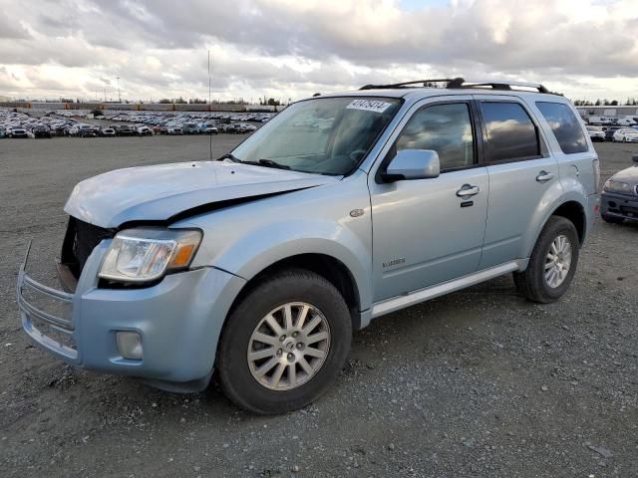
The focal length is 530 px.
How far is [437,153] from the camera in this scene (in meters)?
3.45

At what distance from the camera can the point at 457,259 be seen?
3.80 m

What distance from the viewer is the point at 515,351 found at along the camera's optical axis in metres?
3.86

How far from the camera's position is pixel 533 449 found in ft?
8.93

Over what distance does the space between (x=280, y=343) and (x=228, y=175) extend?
109 centimetres

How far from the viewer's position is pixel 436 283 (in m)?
3.74

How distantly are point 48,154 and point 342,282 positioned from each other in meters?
27.1

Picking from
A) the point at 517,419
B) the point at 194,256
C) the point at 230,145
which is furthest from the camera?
the point at 230,145

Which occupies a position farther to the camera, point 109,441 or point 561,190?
point 561,190

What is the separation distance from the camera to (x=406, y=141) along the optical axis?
3.48 meters

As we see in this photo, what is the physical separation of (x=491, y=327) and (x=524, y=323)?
0.31 m

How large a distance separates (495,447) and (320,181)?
1730 mm

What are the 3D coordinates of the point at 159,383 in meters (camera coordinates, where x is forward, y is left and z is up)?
(2.66, 0.80, -0.73)

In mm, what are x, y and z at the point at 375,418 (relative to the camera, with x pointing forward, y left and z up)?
(2988, -319, -1020)

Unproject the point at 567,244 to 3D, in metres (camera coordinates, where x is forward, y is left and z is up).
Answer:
(4.84, -2.28, -0.05)

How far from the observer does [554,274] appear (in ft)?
15.7

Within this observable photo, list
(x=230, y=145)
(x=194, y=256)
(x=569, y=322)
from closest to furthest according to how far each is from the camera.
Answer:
1. (x=194, y=256)
2. (x=569, y=322)
3. (x=230, y=145)

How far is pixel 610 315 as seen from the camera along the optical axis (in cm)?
456

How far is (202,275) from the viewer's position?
2.52 meters

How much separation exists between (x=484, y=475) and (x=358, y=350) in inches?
57.0

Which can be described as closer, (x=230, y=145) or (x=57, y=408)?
(x=57, y=408)

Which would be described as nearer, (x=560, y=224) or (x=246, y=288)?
(x=246, y=288)

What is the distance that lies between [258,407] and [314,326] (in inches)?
21.2
